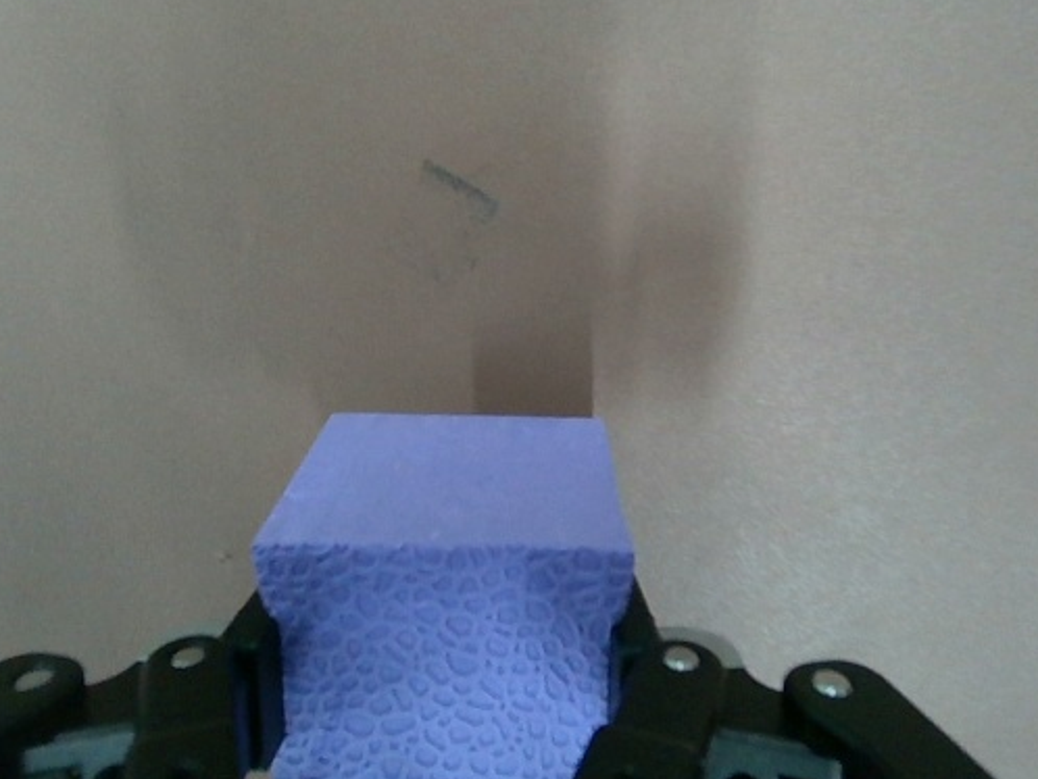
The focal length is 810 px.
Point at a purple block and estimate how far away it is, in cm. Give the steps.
Pixel: (447, 559)
Edges: (267, 607), (624, 607)
Apparent size = 624 - 267 = 357 px
True size: about 5.7 cm
Distance = focal length * true size / apparent size = 810 * 5.7 / 357 = 12.9 cm
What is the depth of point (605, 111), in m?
0.176
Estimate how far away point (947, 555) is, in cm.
18.3
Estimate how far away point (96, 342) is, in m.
0.211
